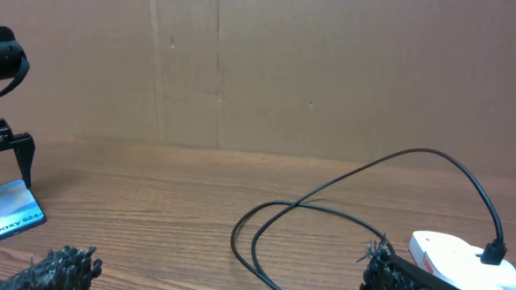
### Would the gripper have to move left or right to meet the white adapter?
Right.

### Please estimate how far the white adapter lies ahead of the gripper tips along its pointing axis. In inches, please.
Approximately 5.9 inches.

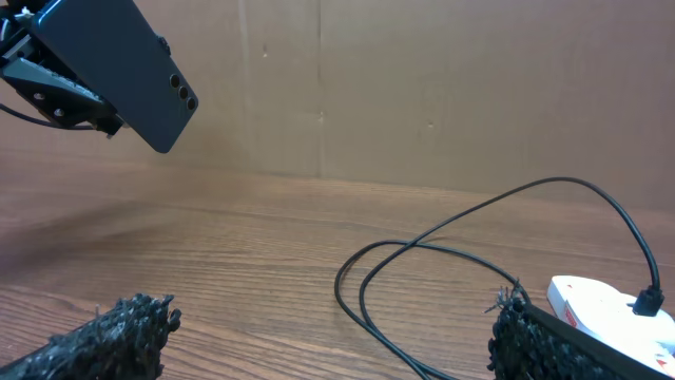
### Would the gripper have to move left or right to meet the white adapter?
Right.

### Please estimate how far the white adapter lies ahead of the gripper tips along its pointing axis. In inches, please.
Approximately 5.9 inches.

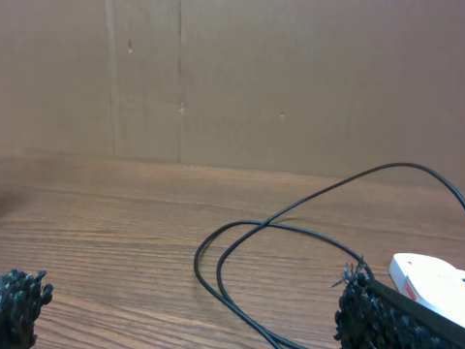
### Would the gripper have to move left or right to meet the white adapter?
Right.

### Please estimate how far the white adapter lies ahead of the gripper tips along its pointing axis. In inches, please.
Approximately 5.8 inches.

